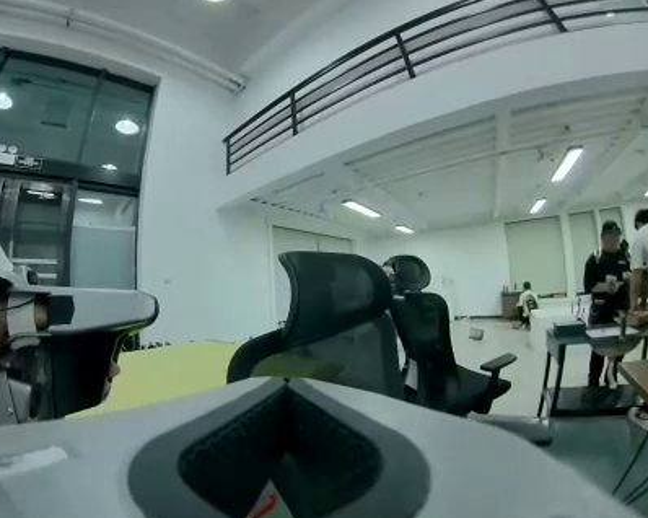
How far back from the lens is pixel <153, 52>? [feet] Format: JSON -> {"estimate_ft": 8.6}
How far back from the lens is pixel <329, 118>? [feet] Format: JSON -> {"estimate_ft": 8.2}
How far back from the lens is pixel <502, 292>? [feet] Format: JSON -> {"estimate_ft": 19.0}
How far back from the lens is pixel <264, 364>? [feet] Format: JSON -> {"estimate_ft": 1.1}
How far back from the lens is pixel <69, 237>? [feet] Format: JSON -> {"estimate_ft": 7.1}
